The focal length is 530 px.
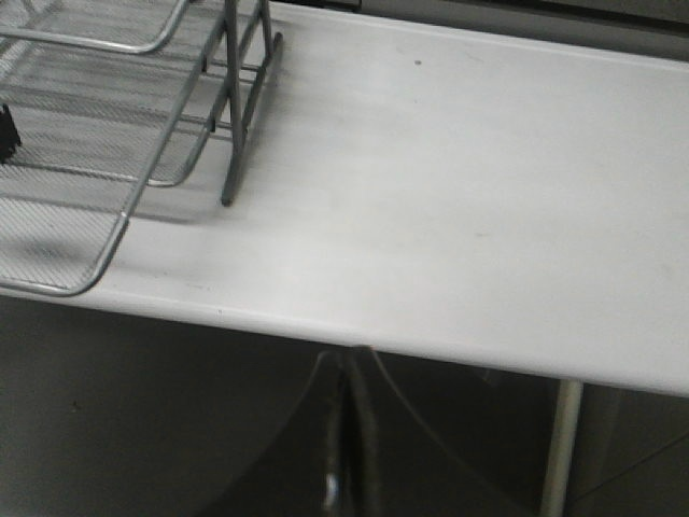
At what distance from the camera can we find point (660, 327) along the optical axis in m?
0.46

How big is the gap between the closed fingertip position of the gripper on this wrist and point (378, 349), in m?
0.32

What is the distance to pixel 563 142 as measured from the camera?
59.6 centimetres

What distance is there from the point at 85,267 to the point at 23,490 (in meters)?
0.80

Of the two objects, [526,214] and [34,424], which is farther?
[34,424]

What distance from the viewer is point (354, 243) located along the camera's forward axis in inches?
19.09

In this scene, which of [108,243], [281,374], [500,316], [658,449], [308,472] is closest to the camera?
[308,472]

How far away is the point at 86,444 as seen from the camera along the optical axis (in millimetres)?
1003

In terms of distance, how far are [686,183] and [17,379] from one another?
3.650 ft

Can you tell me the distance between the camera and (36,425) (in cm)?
100.7

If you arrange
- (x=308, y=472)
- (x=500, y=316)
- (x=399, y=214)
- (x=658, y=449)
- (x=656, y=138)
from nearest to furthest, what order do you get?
(x=308, y=472)
(x=500, y=316)
(x=399, y=214)
(x=656, y=138)
(x=658, y=449)

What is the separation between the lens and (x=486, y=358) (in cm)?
42.9

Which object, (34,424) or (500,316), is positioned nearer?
(500,316)

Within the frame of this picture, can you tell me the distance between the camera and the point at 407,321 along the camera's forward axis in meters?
0.44

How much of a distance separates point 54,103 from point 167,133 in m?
0.24

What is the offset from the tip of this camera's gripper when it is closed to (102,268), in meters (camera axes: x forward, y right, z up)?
(0.210, -0.149, 0.018)

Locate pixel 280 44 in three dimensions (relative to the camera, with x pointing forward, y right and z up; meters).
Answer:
(0.660, -0.075, 0.249)

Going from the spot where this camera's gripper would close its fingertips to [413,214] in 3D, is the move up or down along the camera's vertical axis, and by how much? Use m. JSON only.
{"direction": "up", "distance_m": 0.062}

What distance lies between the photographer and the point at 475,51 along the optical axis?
688 millimetres

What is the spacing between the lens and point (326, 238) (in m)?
0.49

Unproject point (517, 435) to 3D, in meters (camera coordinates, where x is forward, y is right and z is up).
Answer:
(0.963, 0.317, -0.342)

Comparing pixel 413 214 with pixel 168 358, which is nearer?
pixel 413 214

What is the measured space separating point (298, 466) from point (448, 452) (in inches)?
0.80

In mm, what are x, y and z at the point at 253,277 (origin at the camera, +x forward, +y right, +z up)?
(454, -75, -27)

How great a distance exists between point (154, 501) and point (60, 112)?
76.5 cm

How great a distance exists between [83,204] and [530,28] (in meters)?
0.59

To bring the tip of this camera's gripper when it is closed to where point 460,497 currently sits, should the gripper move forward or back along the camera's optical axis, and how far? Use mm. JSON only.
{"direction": "back", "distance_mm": 54}
